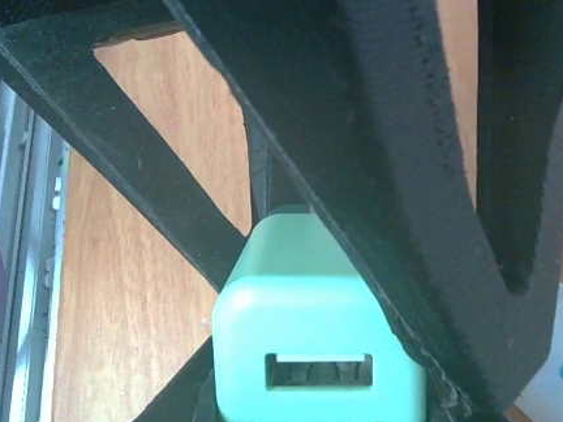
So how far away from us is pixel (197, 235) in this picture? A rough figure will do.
around 10 cm
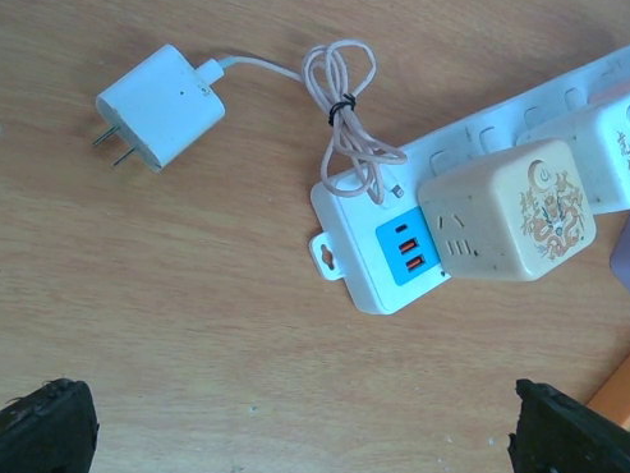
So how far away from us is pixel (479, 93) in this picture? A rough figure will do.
around 34 cm
